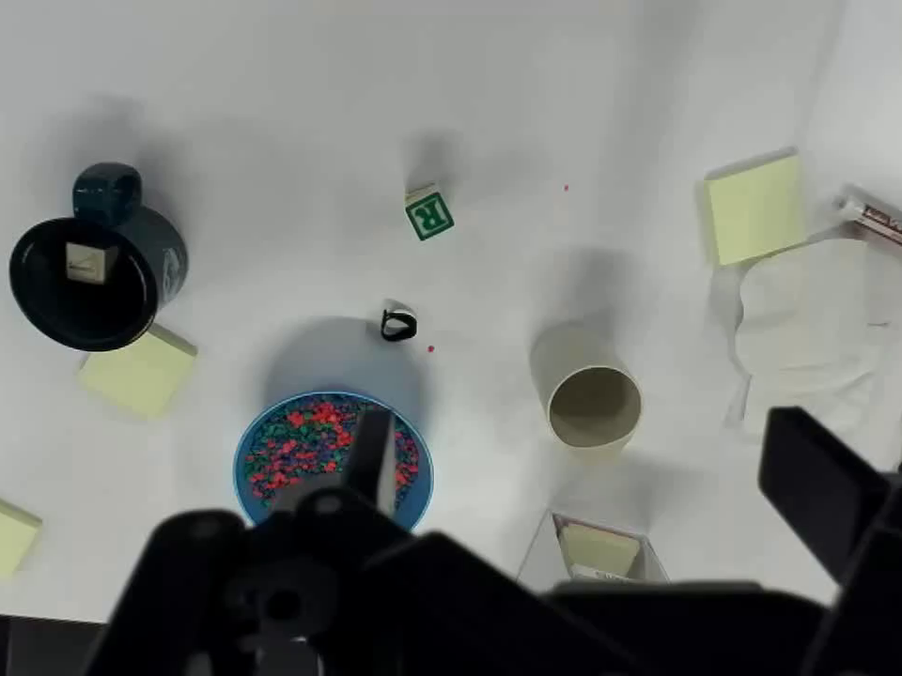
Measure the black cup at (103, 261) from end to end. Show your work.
Real size ≈ 12.7 cm
Endpoints: (40, 329), (152, 210)
Size in pixels = sqrt((152 - 40)^2 + (329 - 210)^2) = 163 px
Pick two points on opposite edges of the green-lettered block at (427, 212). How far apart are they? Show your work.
Real size ≈ 3.9 cm
Endpoints: (417, 189), (437, 234)
Size in pixels = sqrt((437 - 417)^2 + (234 - 189)^2) = 49 px
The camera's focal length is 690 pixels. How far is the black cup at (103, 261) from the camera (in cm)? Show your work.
Distance from the camera = focal length * real size / size in pixels = 690 * 12.7 / 163 = 53.8 cm
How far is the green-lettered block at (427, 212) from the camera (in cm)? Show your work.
Distance from the camera = focal length * real size / size in pixels = 690 * 3.9 / 49 = 54.9 cm
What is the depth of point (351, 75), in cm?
54.8
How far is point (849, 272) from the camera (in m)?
0.625
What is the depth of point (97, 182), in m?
0.504
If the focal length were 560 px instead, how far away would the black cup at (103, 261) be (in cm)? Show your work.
Distance from the camera = focal length * real size / size in pixels = 560 * 12.7 / 163 = 43.6 cm
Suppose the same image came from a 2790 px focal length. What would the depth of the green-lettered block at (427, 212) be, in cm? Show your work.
Distance from the camera = focal length * real size / size in pixels = 2790 * 3.9 / 49 = 222.1 cm
